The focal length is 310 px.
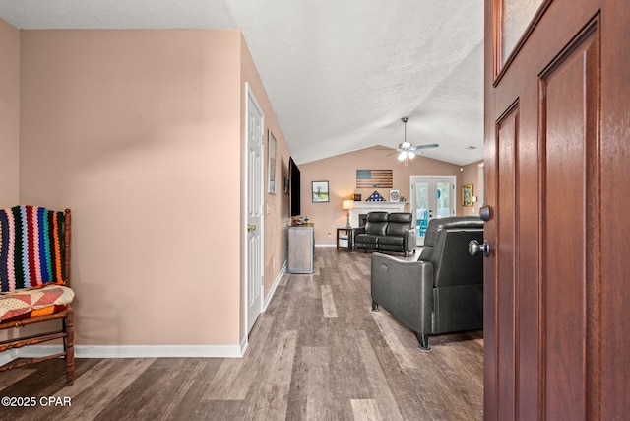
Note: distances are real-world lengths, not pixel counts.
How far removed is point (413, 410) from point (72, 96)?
2.82 m

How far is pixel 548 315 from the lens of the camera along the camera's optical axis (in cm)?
63

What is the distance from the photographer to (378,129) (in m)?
6.48

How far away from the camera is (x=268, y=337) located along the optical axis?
2.35 metres

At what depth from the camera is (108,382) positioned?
5.77ft

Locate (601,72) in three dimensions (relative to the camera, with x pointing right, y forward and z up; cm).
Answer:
(43, 45, 20)

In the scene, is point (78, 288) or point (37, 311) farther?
point (78, 288)

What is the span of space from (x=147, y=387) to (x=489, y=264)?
1.85m

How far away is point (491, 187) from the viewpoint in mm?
1019

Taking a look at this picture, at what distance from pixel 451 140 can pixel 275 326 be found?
6118 millimetres

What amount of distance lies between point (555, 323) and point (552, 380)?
117 millimetres

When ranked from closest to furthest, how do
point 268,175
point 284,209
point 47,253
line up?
point 47,253
point 268,175
point 284,209

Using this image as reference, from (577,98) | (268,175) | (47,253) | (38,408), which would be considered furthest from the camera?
(268,175)

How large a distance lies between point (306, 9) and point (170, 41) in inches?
37.2

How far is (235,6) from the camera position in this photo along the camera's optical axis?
1.87 metres

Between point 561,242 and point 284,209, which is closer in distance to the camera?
point 561,242

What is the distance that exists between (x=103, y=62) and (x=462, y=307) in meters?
3.00

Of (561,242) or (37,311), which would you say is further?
(37,311)

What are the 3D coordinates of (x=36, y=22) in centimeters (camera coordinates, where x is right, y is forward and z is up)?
(-180, 197, 121)

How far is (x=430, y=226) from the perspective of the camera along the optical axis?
2.28m

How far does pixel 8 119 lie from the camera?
1.99 metres

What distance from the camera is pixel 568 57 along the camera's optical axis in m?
0.56

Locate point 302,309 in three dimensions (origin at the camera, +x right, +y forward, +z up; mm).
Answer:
(-121, 3014, -971)
